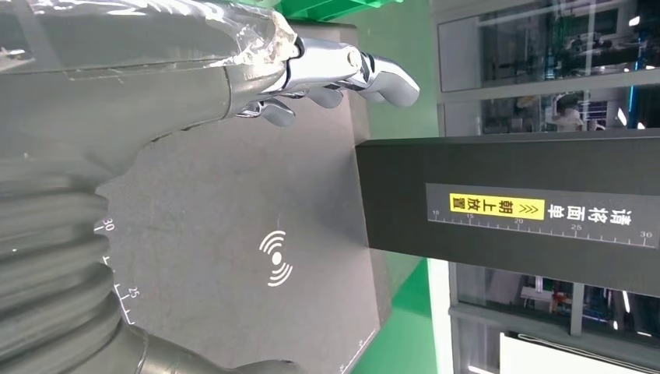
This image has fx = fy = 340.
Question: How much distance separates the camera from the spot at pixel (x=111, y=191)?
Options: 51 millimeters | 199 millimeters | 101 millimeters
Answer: 199 millimeters

